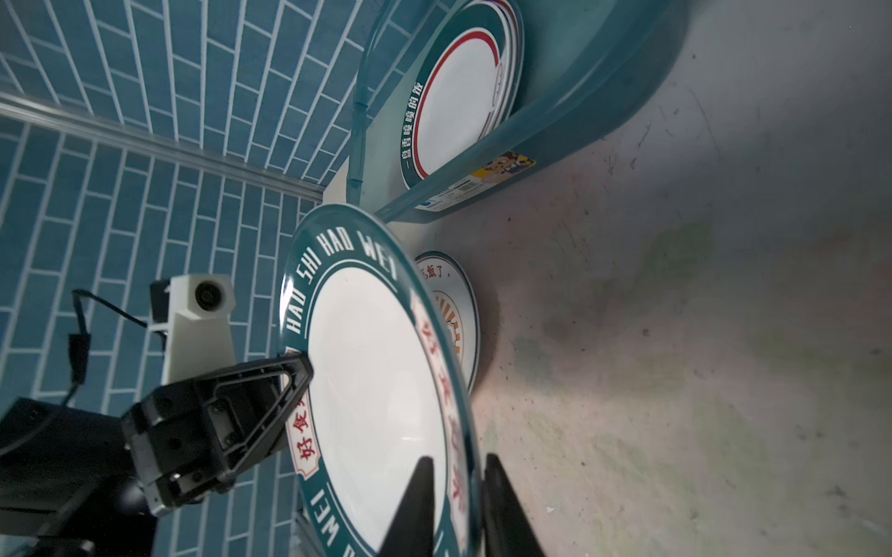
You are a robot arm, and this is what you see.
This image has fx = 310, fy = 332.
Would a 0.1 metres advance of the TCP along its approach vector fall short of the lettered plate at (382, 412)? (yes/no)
no

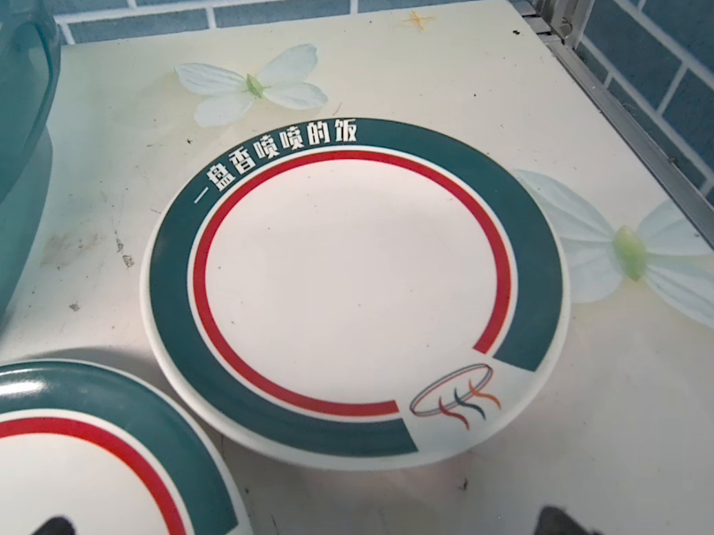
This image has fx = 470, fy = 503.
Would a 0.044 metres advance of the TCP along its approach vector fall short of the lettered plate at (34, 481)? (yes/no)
yes

